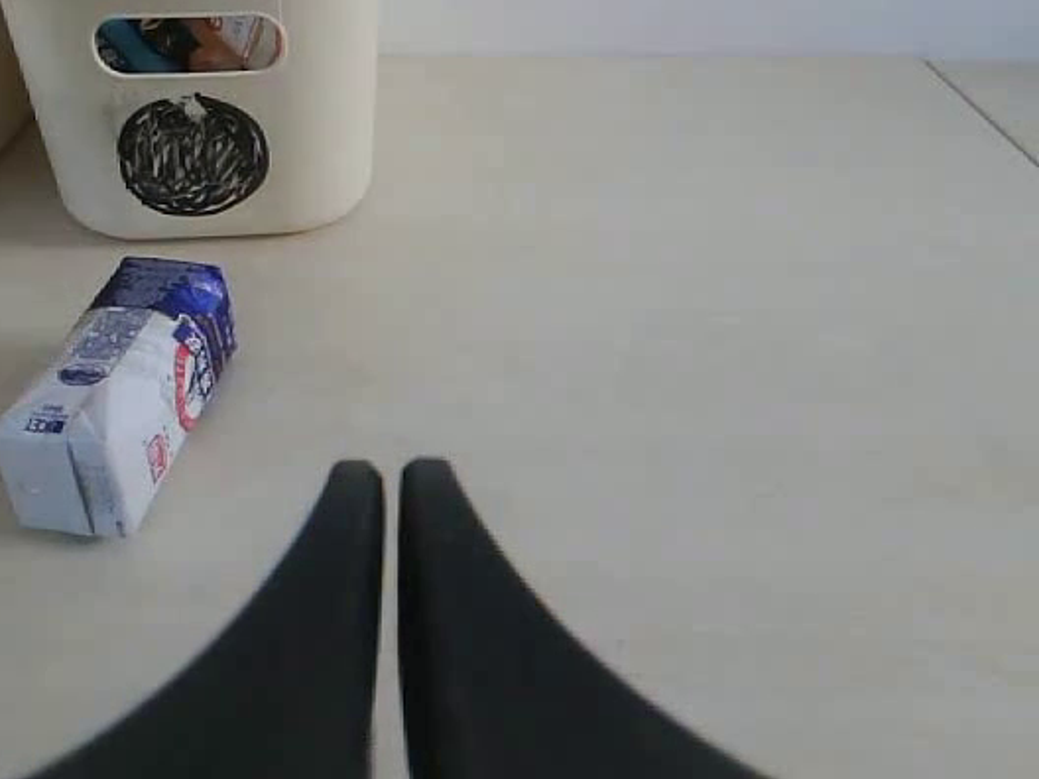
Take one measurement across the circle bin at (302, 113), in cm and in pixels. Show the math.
Actual size ≈ 15.7 cm
Edge pixels: (14, 37), (376, 37)
Size in pixels = 376 − 14 = 362 px
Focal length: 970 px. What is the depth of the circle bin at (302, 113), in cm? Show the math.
Depth = focal length × actual size ÷ size in pixels = 970 × 15.7 ÷ 362 = 42.1 cm
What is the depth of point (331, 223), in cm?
49.6
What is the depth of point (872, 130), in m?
0.583
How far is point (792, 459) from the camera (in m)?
0.365
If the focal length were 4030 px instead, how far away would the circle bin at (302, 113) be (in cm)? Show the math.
Depth = focal length × actual size ÷ size in pixels = 4030 × 15.7 ÷ 362 = 174.8 cm
